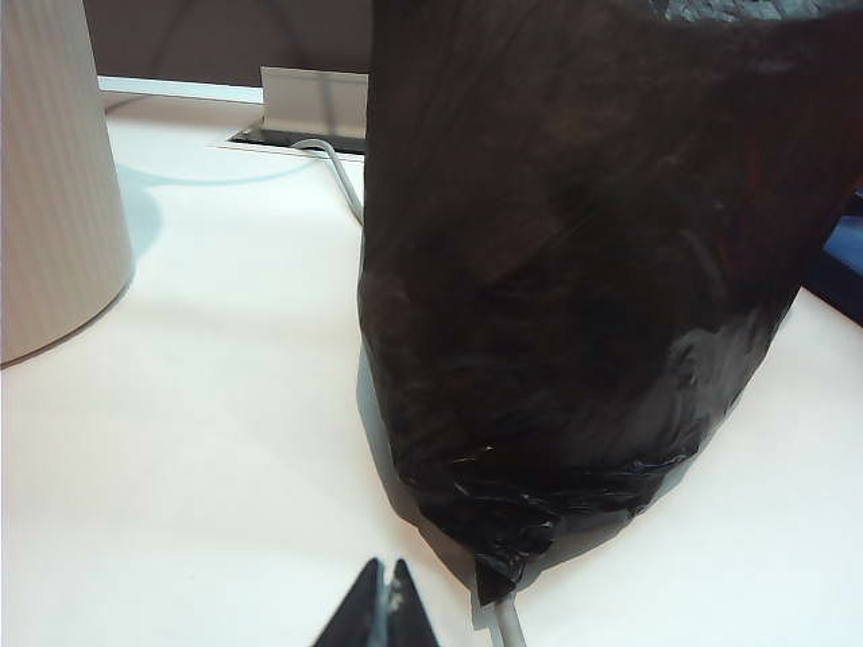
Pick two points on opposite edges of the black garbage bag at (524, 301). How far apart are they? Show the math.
Actual size ≈ 19.9 cm
Endpoints: (360, 301), (789, 301)
Apparent size = 789 − 360 = 429 px
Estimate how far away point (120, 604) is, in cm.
22.1
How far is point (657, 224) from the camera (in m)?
0.213
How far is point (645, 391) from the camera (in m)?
0.229
